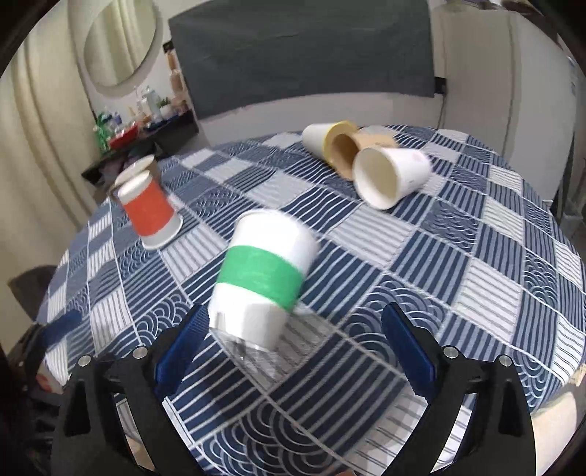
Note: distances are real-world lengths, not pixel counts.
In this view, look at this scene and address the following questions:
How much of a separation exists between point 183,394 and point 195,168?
434mm

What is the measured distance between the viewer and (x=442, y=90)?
700 millimetres

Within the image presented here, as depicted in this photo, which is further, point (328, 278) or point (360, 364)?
point (328, 278)

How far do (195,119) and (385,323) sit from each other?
3.897ft

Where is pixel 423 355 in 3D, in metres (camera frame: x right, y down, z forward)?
(0.049, 0.042, 0.067)

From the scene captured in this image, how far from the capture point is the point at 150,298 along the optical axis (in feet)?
0.704

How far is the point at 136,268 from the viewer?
254 mm

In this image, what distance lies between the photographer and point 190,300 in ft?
0.682

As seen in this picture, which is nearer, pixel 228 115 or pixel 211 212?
pixel 211 212

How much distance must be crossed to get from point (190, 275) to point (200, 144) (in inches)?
40.03

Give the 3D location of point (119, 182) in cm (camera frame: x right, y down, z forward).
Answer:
(-33.7, -11.9, 33.5)

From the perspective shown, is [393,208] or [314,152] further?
[314,152]

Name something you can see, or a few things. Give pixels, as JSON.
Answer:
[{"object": "green band", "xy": [262, 280]}]

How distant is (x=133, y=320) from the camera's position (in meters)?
0.196

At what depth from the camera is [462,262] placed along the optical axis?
7.19 inches

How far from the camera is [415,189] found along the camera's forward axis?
9.56 inches

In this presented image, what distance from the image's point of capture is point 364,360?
145mm

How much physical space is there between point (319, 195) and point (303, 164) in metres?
0.099
